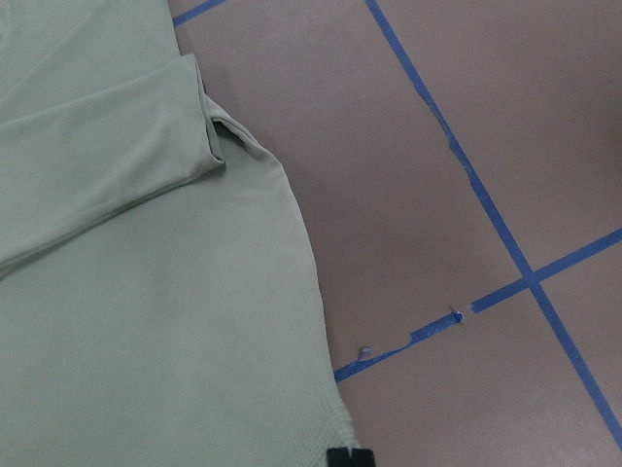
| depth reading for the surface at (483, 60) (centimeters) | 44 |
| d(the surface at (382, 85), the surface at (577, 117)) (centimeters) | 18 |
| camera-to-surface at (577, 117) distance (centimeters) | 42 |
